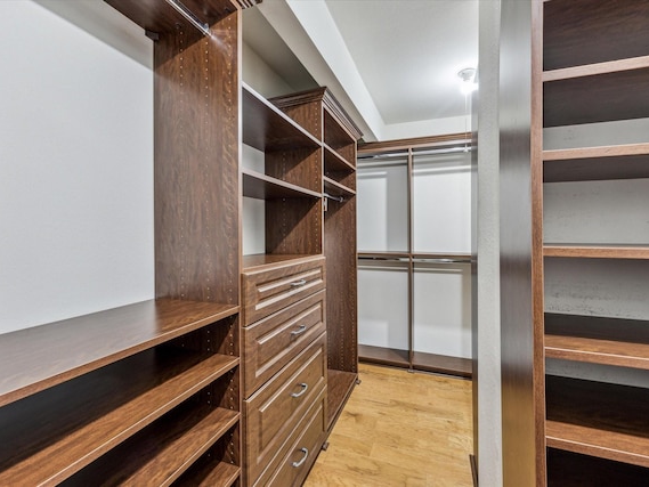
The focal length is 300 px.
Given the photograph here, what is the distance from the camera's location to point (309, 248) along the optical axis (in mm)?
1837

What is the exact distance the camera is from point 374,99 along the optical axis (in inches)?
108

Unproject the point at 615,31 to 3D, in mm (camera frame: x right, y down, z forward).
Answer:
(742, -541, 766)

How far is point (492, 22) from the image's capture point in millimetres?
1234

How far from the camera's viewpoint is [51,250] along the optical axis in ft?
2.79

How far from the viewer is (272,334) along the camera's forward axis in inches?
48.5

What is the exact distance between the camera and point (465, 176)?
2934 millimetres

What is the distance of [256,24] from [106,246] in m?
1.35

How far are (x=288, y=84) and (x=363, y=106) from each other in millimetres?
637

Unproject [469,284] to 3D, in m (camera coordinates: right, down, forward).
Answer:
(1.42, 0.40, 2.94)

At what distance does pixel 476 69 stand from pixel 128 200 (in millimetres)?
2435

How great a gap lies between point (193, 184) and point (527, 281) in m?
1.10

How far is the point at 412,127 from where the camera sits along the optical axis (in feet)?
10.6

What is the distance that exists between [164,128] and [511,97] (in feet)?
3.92

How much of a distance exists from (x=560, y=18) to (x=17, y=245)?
1480 millimetres

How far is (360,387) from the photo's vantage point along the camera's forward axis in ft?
8.39

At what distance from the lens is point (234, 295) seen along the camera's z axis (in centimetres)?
105

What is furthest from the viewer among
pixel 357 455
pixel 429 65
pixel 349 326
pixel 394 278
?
pixel 394 278

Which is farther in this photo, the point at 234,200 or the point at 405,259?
the point at 405,259

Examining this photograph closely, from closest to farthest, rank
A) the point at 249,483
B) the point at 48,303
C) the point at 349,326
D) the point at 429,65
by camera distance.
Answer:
the point at 48,303
the point at 249,483
the point at 429,65
the point at 349,326

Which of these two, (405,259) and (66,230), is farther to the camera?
(405,259)

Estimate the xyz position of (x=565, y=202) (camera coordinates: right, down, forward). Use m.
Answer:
(0.81, -0.14, 1.01)
